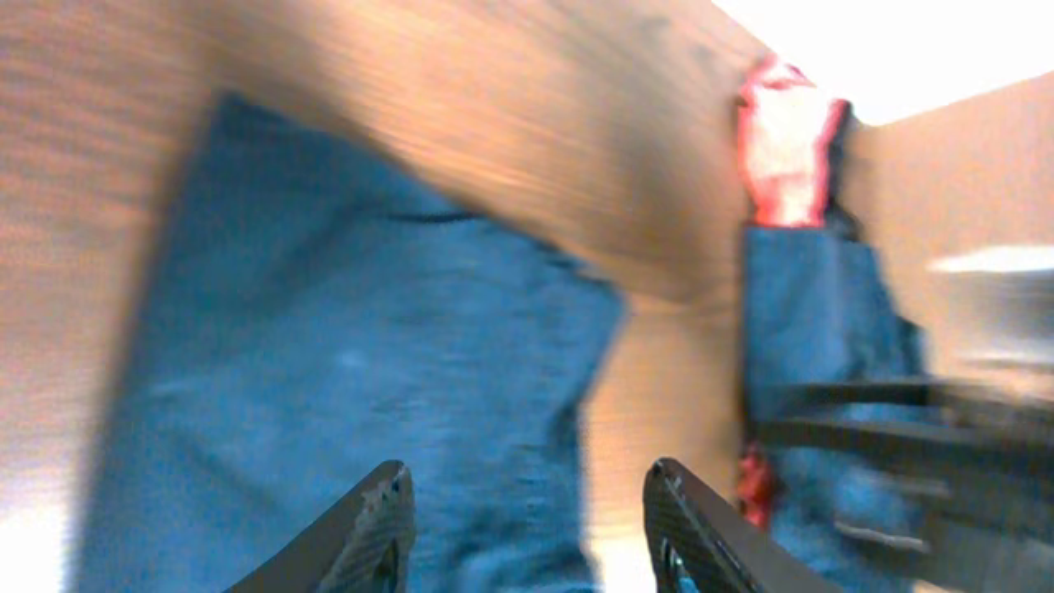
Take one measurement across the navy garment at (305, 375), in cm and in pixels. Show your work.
Real size ≈ 26.3 cm
Edge pixels: (135, 338), (576, 434)
Size in the image = √((576 − 135)² + (434 − 338)²) = 451 px
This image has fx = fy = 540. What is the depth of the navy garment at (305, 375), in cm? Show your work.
Distance = focal length × real size / size in the image = 540 × 26.3 / 451 = 31.5 cm
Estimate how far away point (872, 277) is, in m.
0.633
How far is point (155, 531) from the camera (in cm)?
22.2
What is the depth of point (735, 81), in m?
0.577
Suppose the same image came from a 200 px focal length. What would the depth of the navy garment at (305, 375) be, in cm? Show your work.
Distance = focal length × real size / size in the image = 200 × 26.3 / 451 = 11.7 cm
